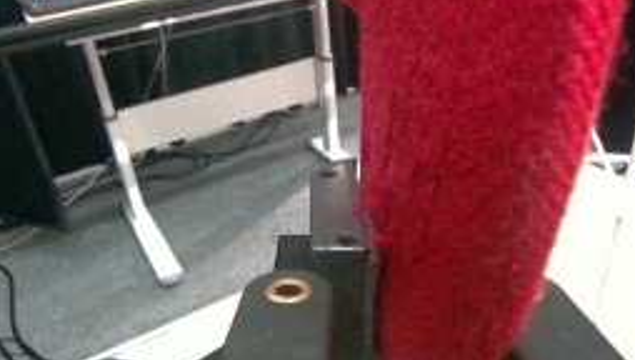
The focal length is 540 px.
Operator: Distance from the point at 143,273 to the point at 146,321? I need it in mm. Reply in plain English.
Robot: The real-world distance between the point at 146,321 and the point at 143,273 is approximately 202 millimeters.
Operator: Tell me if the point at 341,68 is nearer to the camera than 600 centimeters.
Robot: yes
